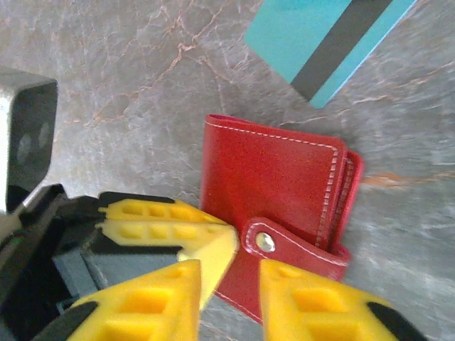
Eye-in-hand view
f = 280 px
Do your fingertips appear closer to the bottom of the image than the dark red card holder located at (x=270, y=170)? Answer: yes
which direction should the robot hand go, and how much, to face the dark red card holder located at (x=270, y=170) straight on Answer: right 1.7 cm; up 1.7 cm
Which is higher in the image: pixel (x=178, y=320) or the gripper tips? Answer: the gripper tips
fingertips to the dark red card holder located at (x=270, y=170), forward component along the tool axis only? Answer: 4.2 cm
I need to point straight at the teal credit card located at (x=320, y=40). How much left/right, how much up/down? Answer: right 3.6 cm; up 7.0 cm
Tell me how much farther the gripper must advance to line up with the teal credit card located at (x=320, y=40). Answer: 5.6 cm
